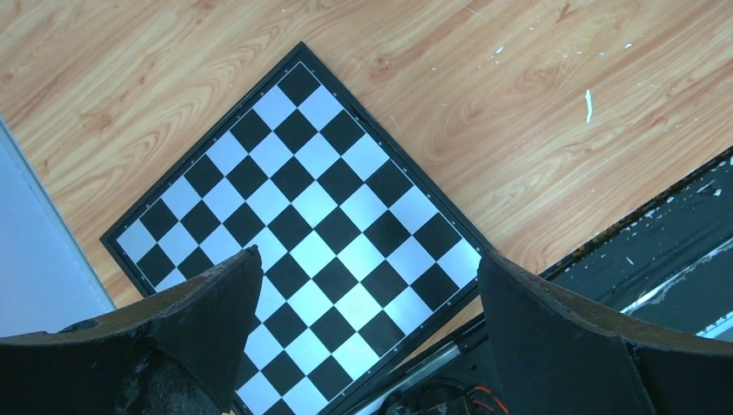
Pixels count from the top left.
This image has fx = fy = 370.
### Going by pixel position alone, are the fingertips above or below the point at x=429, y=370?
Above.

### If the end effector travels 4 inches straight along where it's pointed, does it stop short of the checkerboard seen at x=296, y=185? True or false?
True.

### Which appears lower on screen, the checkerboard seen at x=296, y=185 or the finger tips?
The finger tips.

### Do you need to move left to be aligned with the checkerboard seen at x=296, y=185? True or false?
True.

